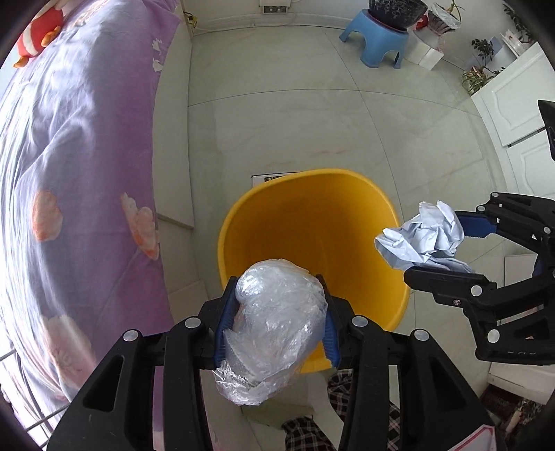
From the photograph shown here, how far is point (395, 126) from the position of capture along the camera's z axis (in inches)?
26.24

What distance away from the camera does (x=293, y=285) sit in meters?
0.091

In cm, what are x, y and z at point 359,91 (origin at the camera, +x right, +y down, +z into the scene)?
(32.9, -54.3, 67.4)

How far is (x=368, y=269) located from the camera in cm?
31.0

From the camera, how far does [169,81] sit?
0.432m

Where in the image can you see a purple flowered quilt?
[87,156]

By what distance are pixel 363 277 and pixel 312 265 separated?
0.377ft

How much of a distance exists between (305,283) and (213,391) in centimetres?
48.9

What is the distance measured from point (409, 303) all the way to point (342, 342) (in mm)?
713

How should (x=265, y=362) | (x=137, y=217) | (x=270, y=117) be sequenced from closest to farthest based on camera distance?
(x=265, y=362), (x=137, y=217), (x=270, y=117)

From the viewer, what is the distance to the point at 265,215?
0.290 m

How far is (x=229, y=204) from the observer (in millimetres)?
594

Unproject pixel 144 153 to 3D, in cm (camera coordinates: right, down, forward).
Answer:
(-15.6, -8.8, 20.6)

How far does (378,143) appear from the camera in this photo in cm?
65.0

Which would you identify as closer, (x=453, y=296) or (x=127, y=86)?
(x=453, y=296)

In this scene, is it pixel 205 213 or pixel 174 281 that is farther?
pixel 205 213

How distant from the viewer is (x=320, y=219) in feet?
1.262

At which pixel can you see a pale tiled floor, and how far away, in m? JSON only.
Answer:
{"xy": [347, 121], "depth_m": 0.651}

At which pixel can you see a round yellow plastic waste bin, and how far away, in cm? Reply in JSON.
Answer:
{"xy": [312, 226], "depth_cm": 41.1}

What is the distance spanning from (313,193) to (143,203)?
0.694 ft
